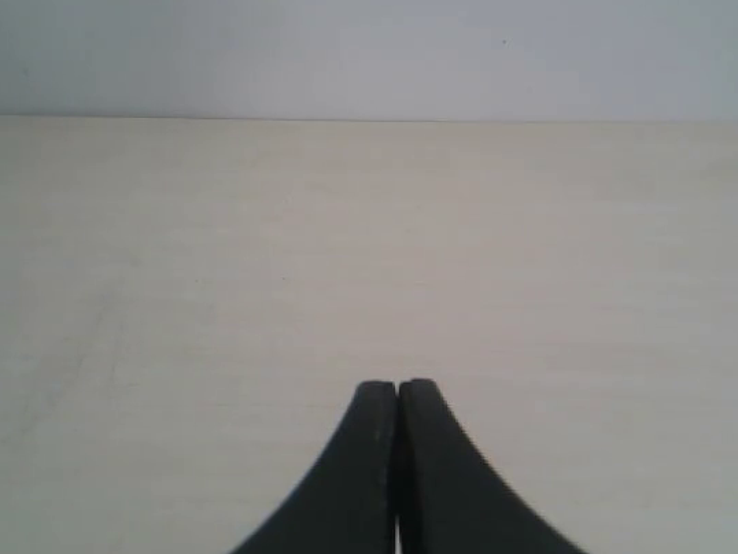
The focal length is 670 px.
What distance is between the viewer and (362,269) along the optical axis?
0.467 m

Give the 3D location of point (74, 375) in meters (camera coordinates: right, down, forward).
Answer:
(-0.163, 0.054, 0.388)

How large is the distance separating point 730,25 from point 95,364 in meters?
0.588

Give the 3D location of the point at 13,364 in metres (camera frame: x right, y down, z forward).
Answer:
(-0.201, 0.049, 0.395)

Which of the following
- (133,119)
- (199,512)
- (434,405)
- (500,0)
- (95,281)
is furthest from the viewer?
(133,119)

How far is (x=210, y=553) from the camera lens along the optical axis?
0.992 ft

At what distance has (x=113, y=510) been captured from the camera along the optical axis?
31.9 centimetres

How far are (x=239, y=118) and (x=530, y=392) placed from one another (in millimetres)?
436

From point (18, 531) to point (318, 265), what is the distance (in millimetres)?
233

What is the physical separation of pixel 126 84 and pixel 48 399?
1.278ft

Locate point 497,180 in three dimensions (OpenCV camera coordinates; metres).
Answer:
(0.110, -0.083, 0.573)

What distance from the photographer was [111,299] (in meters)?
0.441

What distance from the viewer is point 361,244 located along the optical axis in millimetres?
491

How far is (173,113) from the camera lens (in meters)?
0.679

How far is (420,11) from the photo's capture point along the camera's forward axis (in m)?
0.598

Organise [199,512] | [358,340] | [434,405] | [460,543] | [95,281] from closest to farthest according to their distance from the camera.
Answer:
[460,543], [434,405], [199,512], [358,340], [95,281]

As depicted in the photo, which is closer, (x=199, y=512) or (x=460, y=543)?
(x=460, y=543)

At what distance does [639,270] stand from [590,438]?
163 mm

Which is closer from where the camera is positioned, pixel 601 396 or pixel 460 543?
pixel 460 543

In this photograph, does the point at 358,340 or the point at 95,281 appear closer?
the point at 358,340

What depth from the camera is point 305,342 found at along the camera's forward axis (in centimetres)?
40.9

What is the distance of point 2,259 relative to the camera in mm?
477

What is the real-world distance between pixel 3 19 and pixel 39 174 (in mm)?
171
